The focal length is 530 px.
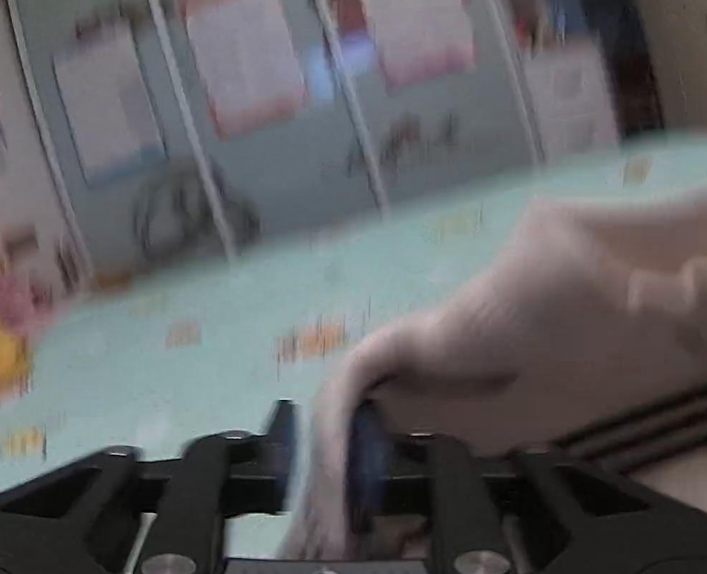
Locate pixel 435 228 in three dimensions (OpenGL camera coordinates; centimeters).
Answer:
(16.8, 11.8, -107.4)

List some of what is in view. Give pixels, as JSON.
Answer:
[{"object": "cream striped sweater", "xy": [653, 299]}]

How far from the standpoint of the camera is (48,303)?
62.37 inches

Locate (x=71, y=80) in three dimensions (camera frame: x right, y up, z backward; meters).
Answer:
(-1.202, 0.892, -1.930)

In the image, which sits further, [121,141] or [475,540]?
[121,141]

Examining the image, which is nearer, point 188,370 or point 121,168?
point 188,370

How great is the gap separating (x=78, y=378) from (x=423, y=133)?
63.85 inches

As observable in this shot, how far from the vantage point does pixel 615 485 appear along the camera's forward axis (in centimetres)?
7.9

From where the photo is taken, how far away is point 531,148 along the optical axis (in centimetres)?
206.1

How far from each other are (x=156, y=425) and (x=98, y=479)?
0.585 m

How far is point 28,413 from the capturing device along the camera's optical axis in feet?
2.440

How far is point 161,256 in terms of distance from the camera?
7.172 feet

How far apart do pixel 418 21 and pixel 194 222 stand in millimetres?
1235

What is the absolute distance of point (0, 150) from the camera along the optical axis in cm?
169.8

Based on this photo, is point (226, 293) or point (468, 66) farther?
point (468, 66)

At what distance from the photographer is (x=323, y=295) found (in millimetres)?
891

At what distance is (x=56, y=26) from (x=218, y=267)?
1.537m

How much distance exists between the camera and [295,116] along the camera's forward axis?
79.96 inches
